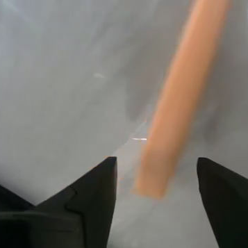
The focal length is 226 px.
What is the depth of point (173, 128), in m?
0.11
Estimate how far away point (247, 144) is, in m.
0.11
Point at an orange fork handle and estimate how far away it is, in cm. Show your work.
Position in the image: (176, 104)
Edge pixels: (161, 89), (198, 102)
Size in pixels = √((198 - 161)² + (102 - 89)²) = 39 px
True size ≈ 1.8 cm
Depth = focal length · true size / size in pixels = 226 · 1.8 / 39 = 10.4 cm
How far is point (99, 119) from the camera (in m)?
0.12
